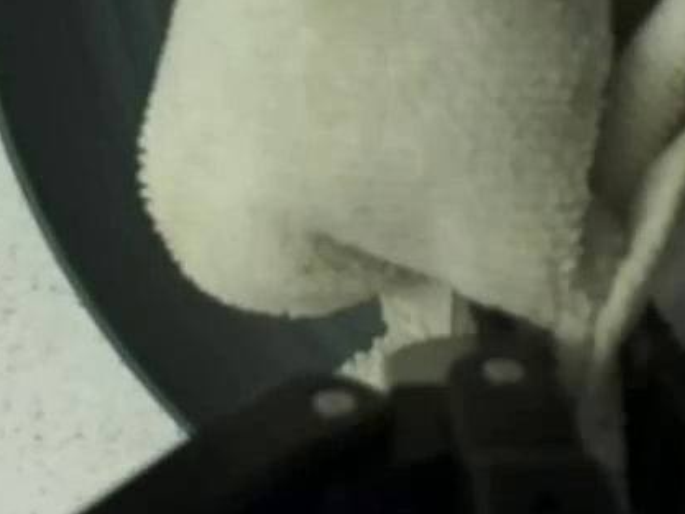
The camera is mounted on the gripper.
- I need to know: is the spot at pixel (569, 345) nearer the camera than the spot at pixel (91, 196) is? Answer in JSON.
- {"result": true}
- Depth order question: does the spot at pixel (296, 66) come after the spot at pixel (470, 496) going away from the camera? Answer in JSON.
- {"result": true}
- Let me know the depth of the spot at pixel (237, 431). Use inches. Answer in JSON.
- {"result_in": 4.6}
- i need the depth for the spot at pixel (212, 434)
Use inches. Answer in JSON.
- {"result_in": 4.6}
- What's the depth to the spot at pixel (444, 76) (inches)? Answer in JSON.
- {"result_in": 5.8}
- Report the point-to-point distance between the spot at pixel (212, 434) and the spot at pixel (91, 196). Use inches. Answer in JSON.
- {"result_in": 4.5}
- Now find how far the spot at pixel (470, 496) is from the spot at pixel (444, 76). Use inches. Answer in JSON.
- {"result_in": 2.5}
